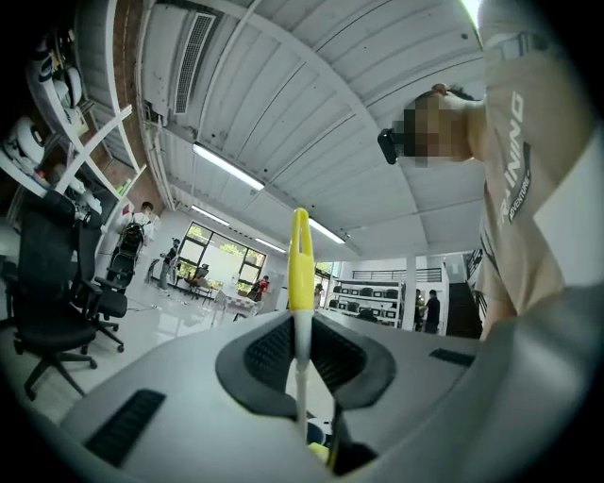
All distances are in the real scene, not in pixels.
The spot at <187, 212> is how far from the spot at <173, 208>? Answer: 70 cm.
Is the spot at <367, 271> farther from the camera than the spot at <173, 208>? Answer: Yes.
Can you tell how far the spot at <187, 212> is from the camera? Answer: 460 cm.
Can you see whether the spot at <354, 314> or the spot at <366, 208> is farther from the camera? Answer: The spot at <354, 314>.
